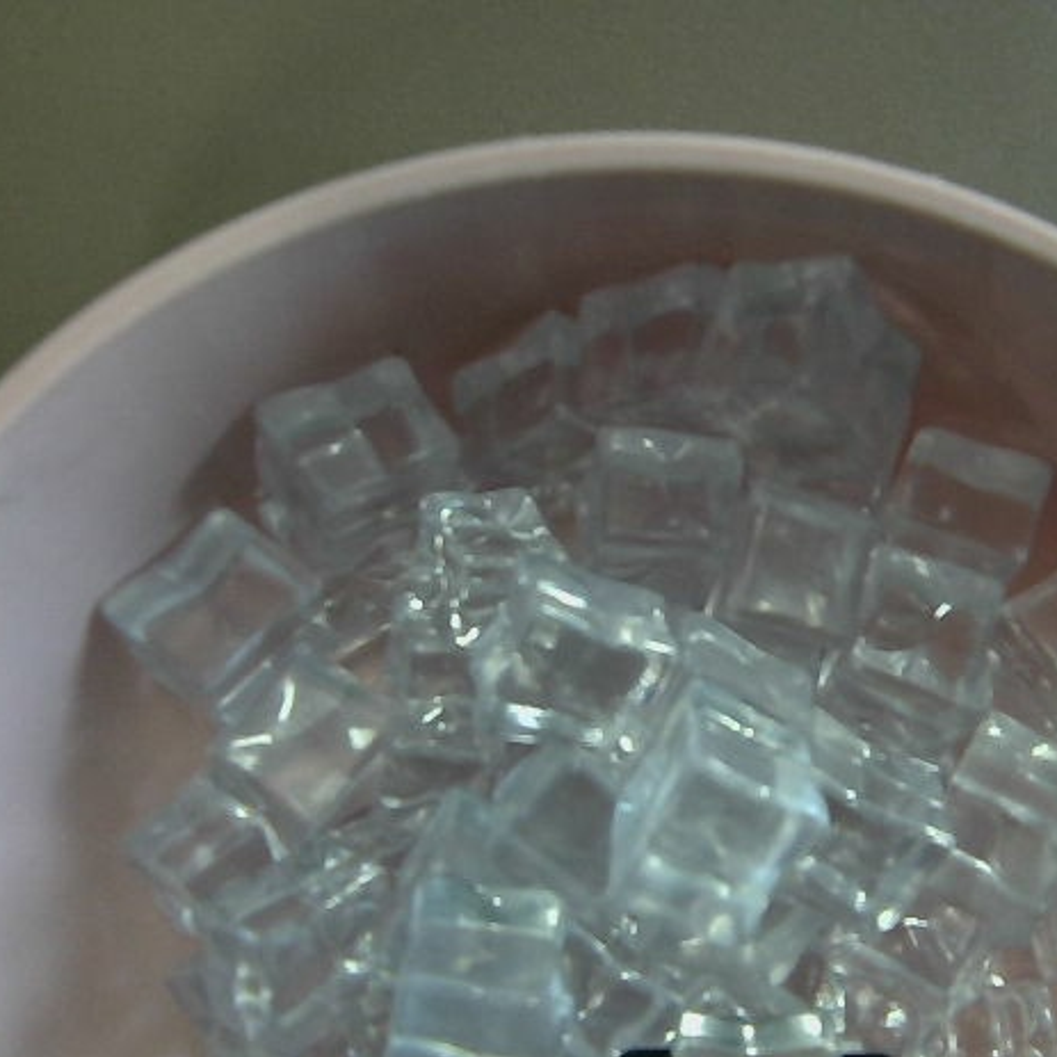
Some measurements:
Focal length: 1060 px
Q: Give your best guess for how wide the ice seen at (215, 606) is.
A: 2.3 cm
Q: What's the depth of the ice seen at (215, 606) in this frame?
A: 16.2 cm
